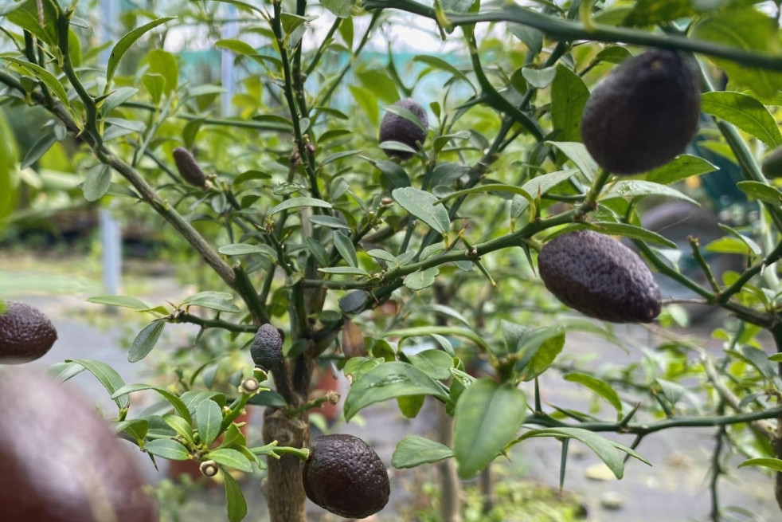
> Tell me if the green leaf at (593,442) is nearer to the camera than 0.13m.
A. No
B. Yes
A.
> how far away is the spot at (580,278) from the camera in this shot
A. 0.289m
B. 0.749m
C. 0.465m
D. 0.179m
A.
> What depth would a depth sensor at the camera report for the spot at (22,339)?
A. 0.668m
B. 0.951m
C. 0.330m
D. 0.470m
C.
